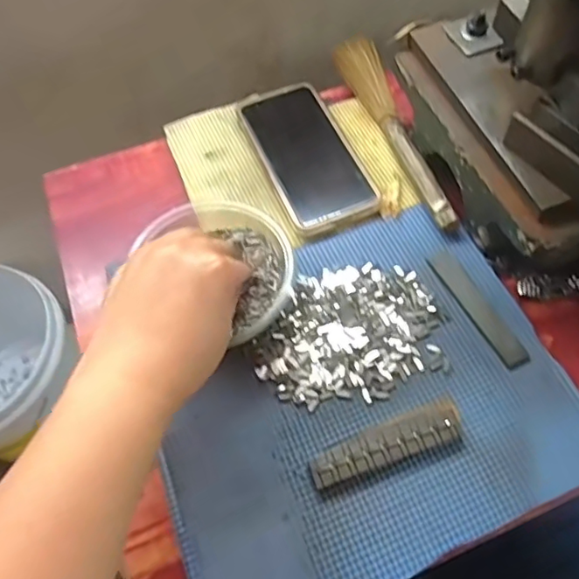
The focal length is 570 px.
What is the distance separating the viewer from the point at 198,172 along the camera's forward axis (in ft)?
1.622

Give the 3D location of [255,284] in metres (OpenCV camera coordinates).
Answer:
(-0.023, -0.004, 0.412)

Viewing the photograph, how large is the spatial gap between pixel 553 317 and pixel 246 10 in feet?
1.503

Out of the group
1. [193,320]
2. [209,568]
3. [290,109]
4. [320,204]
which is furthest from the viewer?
[290,109]

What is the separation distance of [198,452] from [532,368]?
233mm

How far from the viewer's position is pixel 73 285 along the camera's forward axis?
18.08 inches

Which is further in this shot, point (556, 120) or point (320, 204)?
point (320, 204)

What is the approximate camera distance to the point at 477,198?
0.414m

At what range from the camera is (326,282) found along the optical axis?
432 mm

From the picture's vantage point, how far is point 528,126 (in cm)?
36.3

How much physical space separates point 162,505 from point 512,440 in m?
0.231

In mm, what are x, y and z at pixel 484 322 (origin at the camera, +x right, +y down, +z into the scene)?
(142, 23, 412)

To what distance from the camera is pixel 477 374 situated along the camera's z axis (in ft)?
1.301

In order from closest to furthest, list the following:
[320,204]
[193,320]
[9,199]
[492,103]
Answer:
1. [193,320]
2. [492,103]
3. [320,204]
4. [9,199]

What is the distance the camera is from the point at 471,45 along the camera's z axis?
44.3 cm

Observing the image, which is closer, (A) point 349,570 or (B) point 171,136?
(A) point 349,570

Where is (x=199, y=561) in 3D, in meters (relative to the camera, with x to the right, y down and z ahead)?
(-0.052, 0.160, 0.352)

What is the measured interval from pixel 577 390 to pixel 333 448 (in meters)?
0.170

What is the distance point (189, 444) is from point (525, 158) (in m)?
0.296

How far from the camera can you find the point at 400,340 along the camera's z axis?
405mm

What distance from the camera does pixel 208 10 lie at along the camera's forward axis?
0.617 metres

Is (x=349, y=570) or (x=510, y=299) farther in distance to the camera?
(x=510, y=299)

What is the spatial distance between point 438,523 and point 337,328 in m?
0.139
